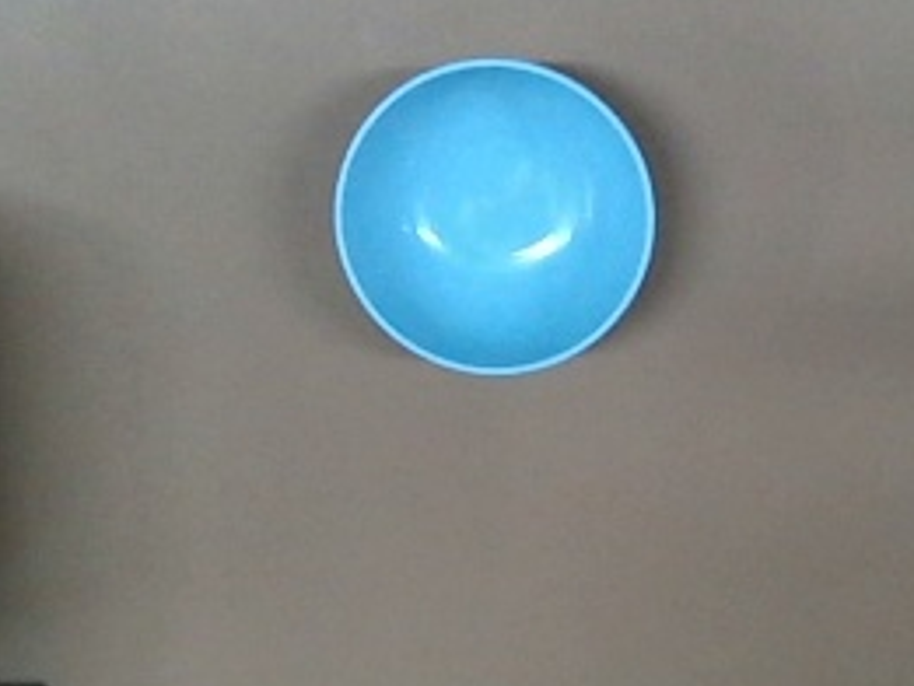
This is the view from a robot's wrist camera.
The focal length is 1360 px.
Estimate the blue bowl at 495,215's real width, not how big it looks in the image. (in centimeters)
about 14 cm
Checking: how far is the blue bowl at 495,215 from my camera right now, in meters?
about 0.61 m
